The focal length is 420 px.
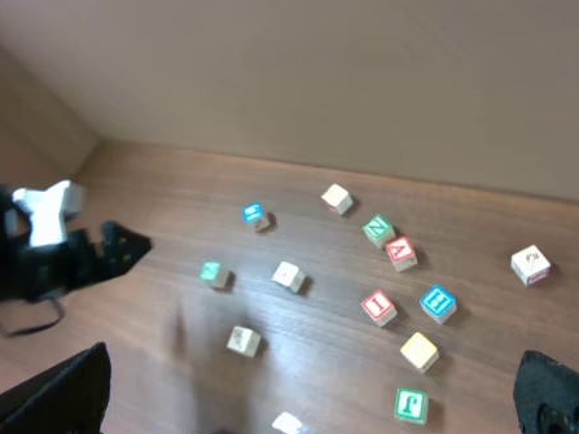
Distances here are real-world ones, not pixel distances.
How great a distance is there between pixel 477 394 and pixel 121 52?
27.41 inches

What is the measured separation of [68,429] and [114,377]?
2.092ft

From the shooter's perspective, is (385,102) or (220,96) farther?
(220,96)

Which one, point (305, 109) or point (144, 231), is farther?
point (144, 231)

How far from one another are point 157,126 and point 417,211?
1.800 feet

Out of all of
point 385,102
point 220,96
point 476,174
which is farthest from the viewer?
point 220,96

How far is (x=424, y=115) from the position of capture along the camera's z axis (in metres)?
0.506

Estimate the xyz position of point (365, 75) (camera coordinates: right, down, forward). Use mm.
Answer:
(91, -167, 491)

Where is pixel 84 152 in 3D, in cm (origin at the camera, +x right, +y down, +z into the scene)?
(-48.9, -15.6, 103.3)

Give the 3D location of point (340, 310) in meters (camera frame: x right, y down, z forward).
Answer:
(0.069, 0.125, 0.563)

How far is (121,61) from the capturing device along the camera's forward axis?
0.703 meters

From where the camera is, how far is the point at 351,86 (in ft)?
1.695

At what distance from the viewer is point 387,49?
0.443 m

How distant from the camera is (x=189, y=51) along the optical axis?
1.961ft

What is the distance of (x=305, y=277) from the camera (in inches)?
24.06

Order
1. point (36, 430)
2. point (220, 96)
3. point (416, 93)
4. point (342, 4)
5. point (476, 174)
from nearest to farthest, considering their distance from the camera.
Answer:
point (36, 430) < point (342, 4) < point (416, 93) < point (476, 174) < point (220, 96)

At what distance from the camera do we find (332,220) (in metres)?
0.645

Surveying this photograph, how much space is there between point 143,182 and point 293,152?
13.67 inches

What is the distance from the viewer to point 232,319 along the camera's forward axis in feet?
2.037

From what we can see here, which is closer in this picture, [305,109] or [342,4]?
[342,4]

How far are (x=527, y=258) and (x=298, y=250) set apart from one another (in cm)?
31.2

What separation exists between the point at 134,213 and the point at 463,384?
2.146 feet

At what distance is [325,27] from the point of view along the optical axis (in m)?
0.456
